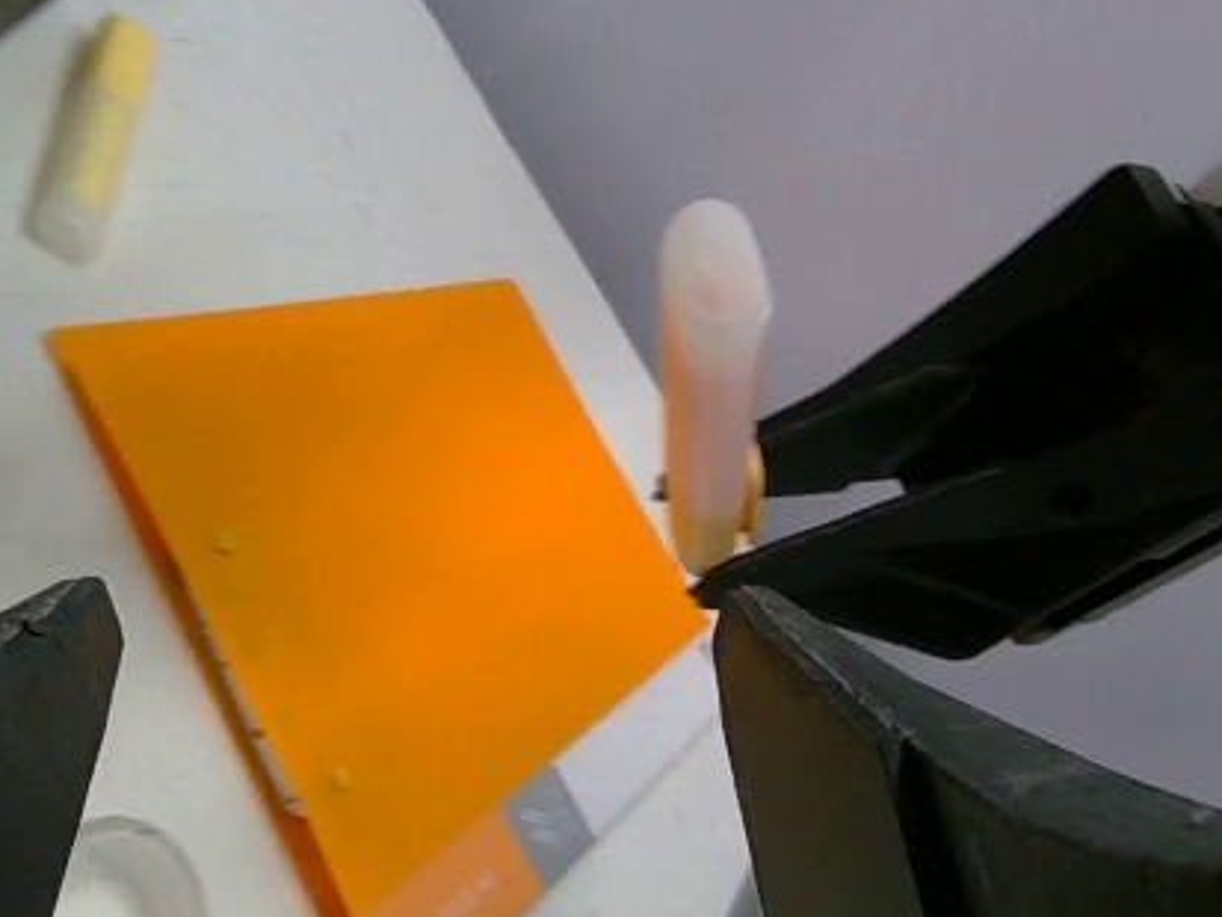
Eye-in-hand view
The span of the yellow highlighter from edge to edge is 2.5 centimetres.
A straight line from the orange folder seen at (418, 569) to the yellow highlighter seen at (90, 155) would be 19.6 centimetres long.
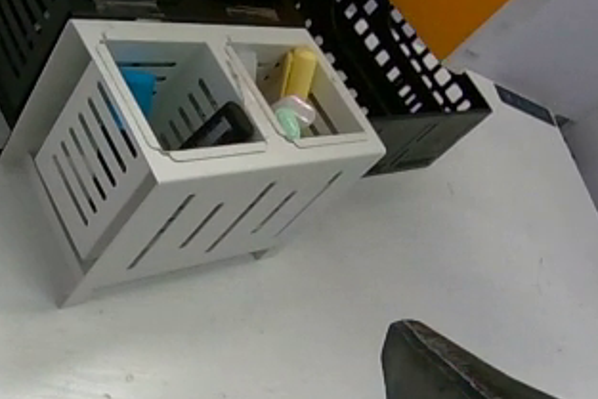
The span of the white organizer from edge to edge is 21.0 centimetres.
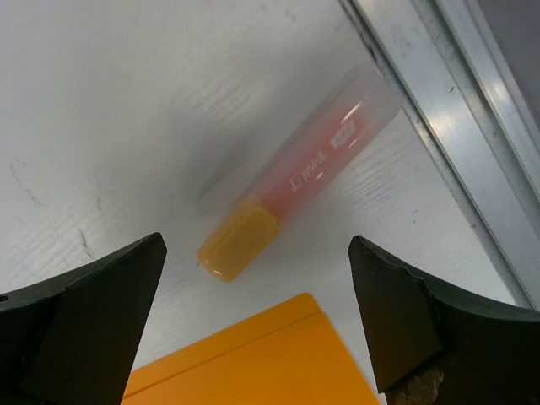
The span of the pink highlighter from edge to edge is 2.5 centimetres.
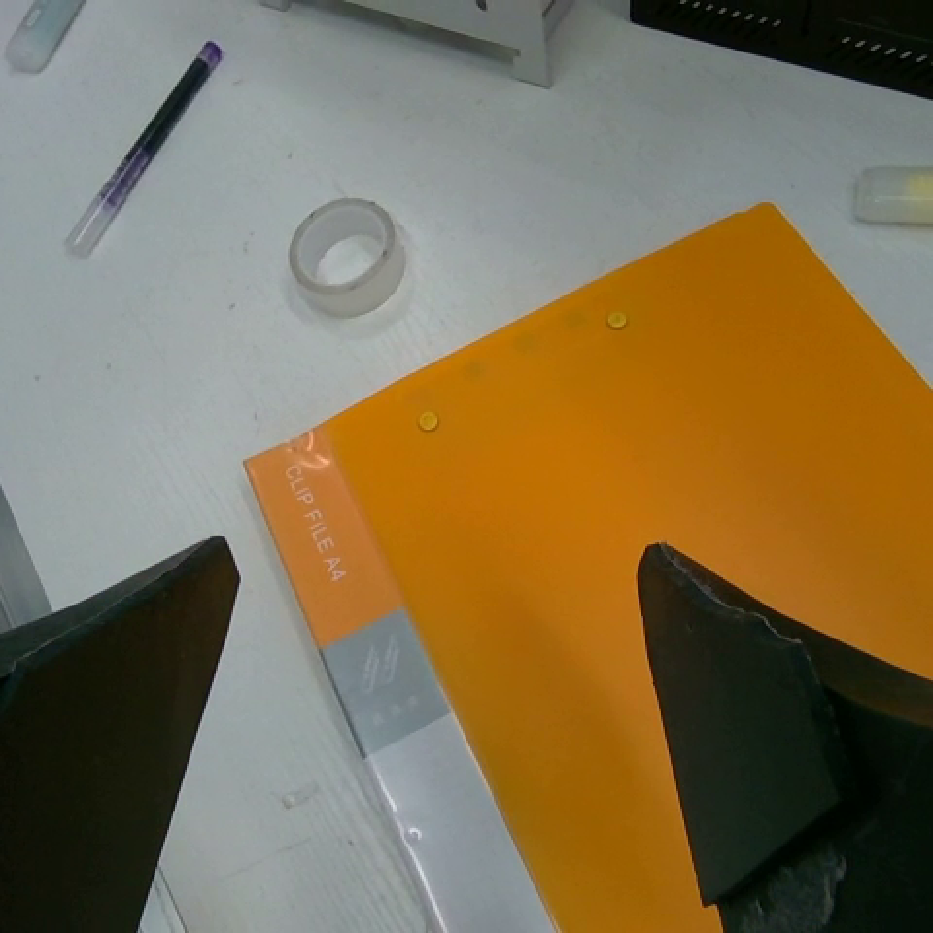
The span of the tape roll from edge to edge is 4.9 centimetres.
